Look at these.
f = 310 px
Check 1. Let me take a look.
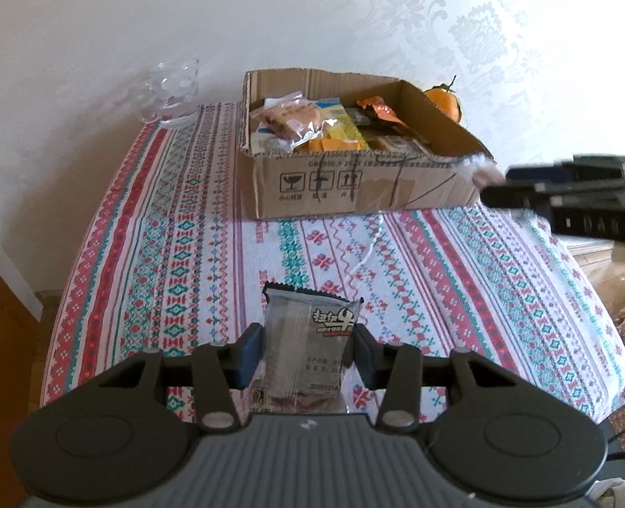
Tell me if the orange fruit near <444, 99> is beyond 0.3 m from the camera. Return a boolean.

True

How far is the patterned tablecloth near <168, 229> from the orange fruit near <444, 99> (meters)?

The patterned tablecloth near <168, 229> and the orange fruit near <444, 99> sit about 0.457 m from each other.

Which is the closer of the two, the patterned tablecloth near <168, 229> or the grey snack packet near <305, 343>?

The patterned tablecloth near <168, 229> and the grey snack packet near <305, 343> differ in depth, and the closer of them is the grey snack packet.

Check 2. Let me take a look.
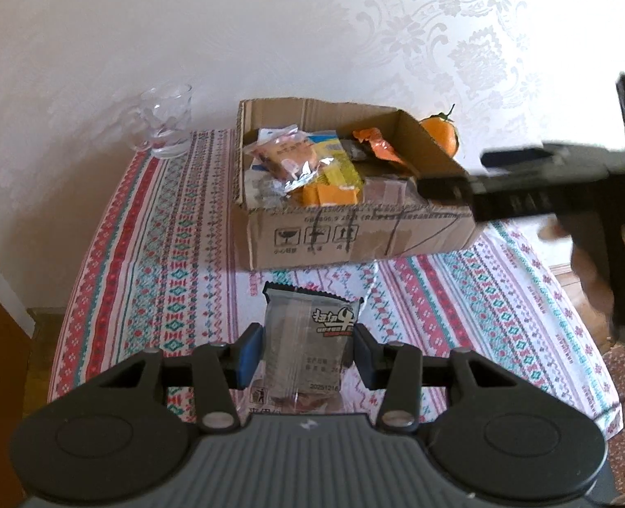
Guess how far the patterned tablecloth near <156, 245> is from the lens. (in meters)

The camera is separated from the patterned tablecloth near <156, 245> by 0.274 m.

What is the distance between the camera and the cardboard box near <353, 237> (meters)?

Along the camera's viewing axis, the cardboard box near <353, 237> is 0.256 m out.

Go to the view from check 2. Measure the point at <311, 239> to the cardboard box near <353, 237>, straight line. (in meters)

The cardboard box near <353, 237> lies at a distance from the point at <311, 239> of about 0.037 m.

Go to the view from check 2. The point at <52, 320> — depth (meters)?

The estimated depth of the point at <52, 320> from the camera is 0.672 m.

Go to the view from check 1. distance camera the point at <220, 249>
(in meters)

The estimated depth of the point at <220, 249> from the camera is 0.248 m.

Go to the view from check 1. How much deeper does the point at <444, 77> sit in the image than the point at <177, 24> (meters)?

The front-to-back separation from the point at <177, 24> back to the point at <444, 77> is 0.145 m.

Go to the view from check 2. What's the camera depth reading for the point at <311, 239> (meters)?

Relative to the camera, the point at <311, 239> sits at a depth of 0.247 m.

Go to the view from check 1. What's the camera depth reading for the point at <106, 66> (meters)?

The distance from the camera to the point at <106, 66> comes out to 0.343 m.

